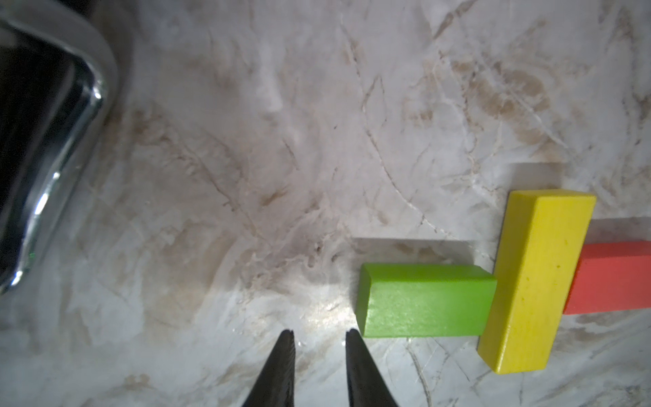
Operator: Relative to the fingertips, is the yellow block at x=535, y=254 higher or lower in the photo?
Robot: higher
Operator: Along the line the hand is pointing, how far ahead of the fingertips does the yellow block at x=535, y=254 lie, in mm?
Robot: 21 mm
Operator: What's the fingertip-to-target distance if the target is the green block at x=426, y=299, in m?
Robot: 0.049 m
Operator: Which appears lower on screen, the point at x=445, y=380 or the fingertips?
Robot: the point at x=445, y=380
